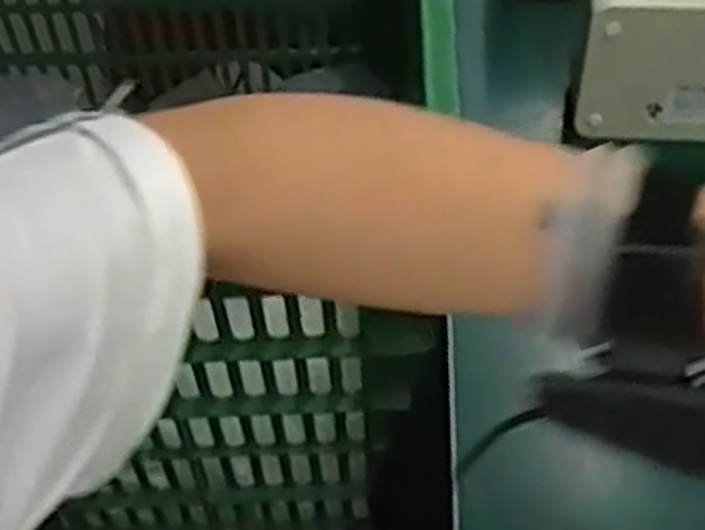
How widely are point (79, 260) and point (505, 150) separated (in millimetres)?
140

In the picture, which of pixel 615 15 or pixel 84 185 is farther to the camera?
pixel 615 15

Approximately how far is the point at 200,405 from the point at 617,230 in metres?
0.354

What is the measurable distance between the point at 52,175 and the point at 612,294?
178 mm

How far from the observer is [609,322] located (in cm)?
34.3

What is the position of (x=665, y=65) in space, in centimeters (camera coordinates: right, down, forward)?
(16.8, -10.7, 56.0)

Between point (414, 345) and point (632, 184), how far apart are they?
0.252m

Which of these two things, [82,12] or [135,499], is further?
[82,12]

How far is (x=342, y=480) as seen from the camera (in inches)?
27.63

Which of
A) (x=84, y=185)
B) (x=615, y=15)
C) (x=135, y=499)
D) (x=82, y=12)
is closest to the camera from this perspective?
(x=84, y=185)

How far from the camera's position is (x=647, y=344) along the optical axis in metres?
0.341

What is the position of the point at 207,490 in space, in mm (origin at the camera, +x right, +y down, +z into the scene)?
(-97, 150, 715)

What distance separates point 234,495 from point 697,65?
0.397 metres

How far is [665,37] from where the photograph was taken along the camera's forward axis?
1.788 feet

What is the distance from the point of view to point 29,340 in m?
0.296

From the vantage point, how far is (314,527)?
0.754 m

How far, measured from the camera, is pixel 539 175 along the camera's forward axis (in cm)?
34.2

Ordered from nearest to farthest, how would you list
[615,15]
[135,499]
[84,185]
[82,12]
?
[84,185], [615,15], [135,499], [82,12]

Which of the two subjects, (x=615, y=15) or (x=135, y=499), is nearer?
(x=615, y=15)

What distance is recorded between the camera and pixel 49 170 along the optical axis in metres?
0.324

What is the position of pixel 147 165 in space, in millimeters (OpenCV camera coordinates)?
(-65, -32, 337)

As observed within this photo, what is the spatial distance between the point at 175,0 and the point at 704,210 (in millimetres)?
751

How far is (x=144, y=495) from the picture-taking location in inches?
28.00
